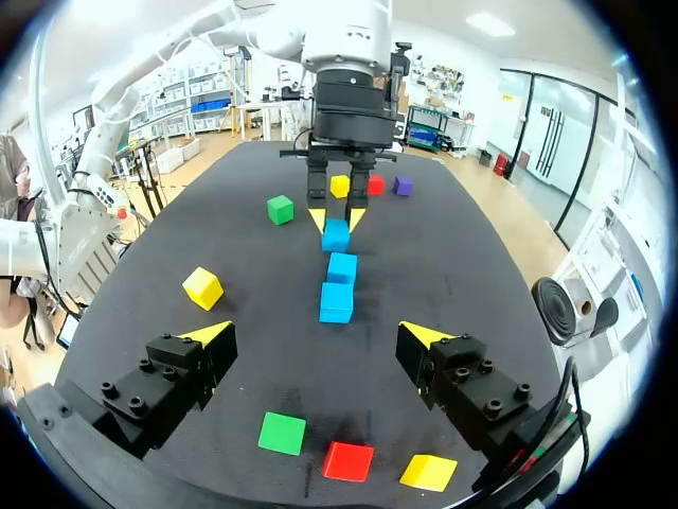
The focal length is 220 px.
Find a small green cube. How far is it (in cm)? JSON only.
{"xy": [281, 207], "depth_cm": 31.9}
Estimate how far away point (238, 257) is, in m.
0.28
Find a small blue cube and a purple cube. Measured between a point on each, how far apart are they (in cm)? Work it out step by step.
Small blue cube: at (335, 296), depth ≈ 21.1 cm
Purple cube: at (404, 186), depth ≈ 42.0 cm
Offset across the image ≈ 22.6 cm
Depth offset = 42.0 − 21.1 = 20.9 cm
Total distance = √(offset across the image² + depth offset²) = √(22.6² + 20.9²) = 30.8 cm
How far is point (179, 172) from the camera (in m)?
2.32
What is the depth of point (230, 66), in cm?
287.7
